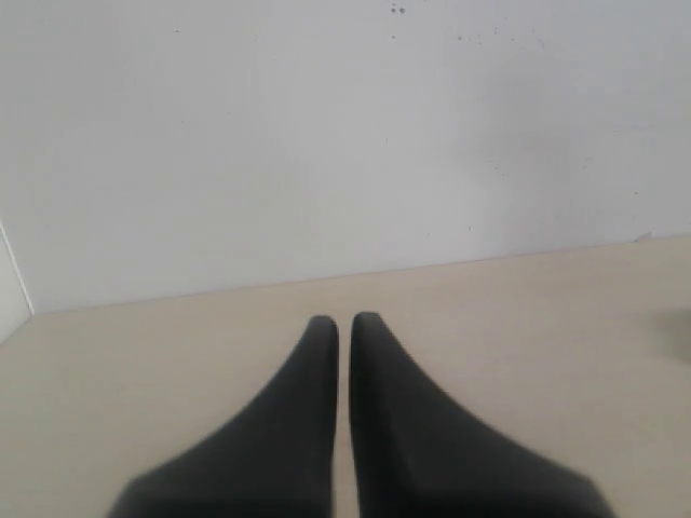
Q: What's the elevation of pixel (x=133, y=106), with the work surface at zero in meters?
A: 0.25
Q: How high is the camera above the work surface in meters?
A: 0.30
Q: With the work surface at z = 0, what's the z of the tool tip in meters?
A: 0.23
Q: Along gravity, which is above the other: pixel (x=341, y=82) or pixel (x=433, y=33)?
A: pixel (x=433, y=33)
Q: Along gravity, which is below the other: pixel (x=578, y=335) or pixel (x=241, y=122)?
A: pixel (x=578, y=335)
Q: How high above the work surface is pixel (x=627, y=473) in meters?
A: 0.00
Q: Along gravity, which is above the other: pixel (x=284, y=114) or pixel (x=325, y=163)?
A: pixel (x=284, y=114)
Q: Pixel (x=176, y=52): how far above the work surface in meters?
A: 0.31
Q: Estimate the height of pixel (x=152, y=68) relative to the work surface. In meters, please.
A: 0.29
